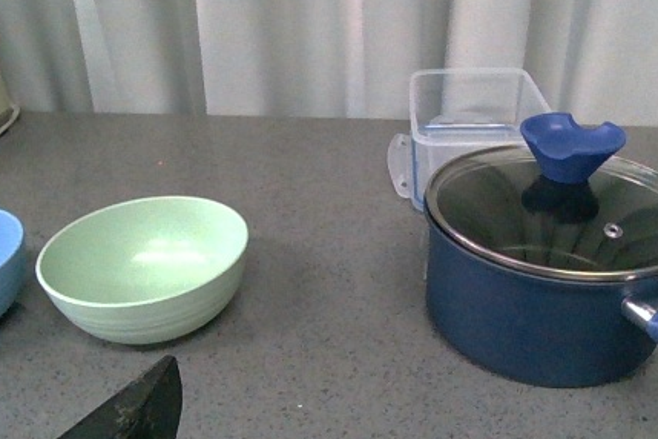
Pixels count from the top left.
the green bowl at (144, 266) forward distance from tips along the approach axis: 12.2 inches.
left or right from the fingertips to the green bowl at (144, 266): Left.
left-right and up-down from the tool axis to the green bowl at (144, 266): Left by 7.0 inches; down by 7.1 inches.
